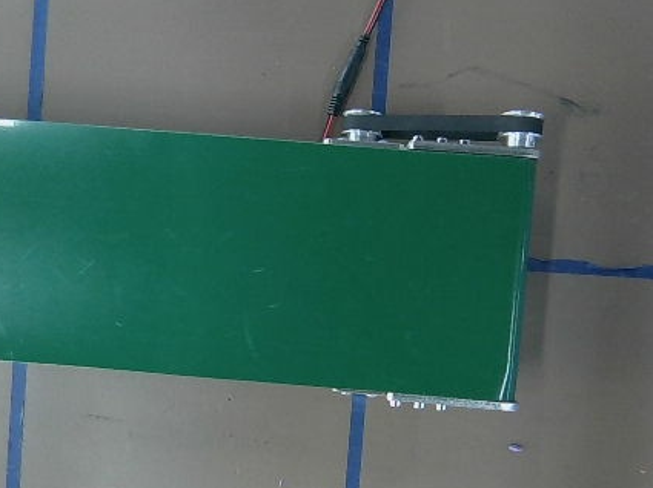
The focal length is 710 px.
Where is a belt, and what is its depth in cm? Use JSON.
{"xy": [151, 246], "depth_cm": 43.4}
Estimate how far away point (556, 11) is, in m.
0.494
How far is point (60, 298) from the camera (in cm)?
43.5
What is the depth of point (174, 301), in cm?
43.4
